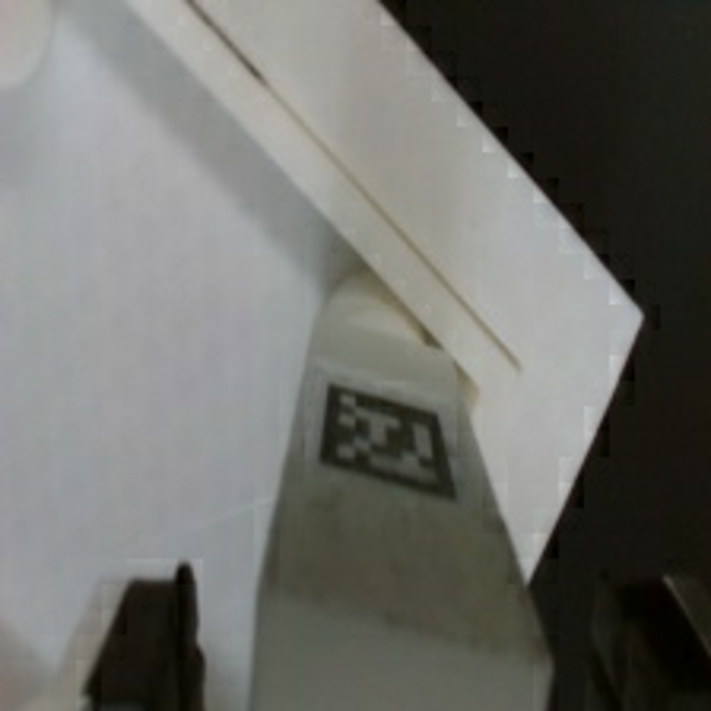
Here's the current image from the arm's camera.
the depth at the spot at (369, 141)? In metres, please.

Roughly 0.112 m.

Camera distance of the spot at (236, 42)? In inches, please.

4.3 in or so.

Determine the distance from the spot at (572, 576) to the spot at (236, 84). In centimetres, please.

12.9 cm

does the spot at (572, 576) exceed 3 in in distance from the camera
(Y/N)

Y

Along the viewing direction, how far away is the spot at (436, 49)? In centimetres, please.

Depth: 13.5 cm.

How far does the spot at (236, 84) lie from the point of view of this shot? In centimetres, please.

The depth is 11.0 cm.

